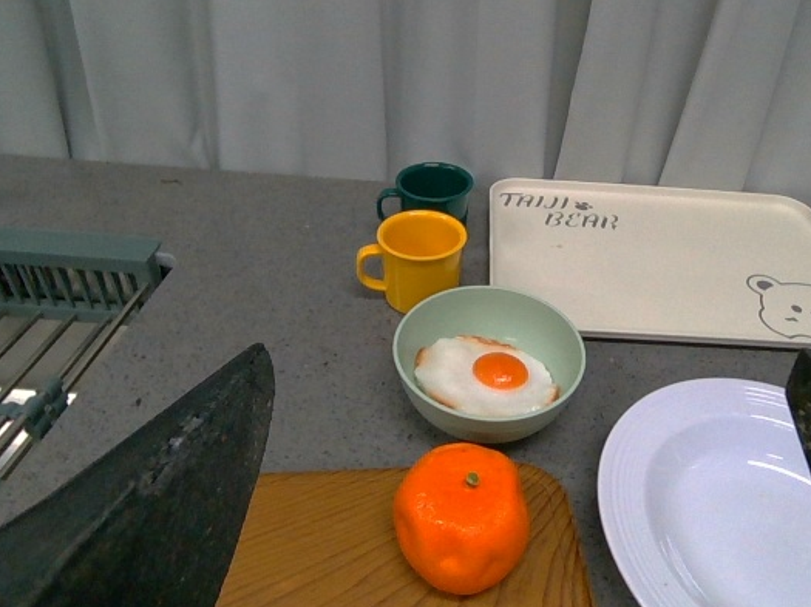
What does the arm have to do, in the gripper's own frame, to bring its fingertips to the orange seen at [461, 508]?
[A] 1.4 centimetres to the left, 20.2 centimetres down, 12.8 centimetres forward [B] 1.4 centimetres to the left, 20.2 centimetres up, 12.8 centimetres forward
A
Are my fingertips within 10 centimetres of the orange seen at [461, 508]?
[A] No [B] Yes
A
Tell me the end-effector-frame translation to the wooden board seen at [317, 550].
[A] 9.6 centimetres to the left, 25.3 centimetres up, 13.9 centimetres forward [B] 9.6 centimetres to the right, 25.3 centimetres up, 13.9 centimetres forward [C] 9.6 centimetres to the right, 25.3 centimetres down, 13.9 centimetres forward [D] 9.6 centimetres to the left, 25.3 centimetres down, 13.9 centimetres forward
D
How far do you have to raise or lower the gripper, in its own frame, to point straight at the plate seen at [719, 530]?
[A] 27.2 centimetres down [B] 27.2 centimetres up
A
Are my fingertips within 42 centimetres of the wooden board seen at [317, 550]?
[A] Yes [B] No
A
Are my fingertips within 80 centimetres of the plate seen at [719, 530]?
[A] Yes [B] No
A
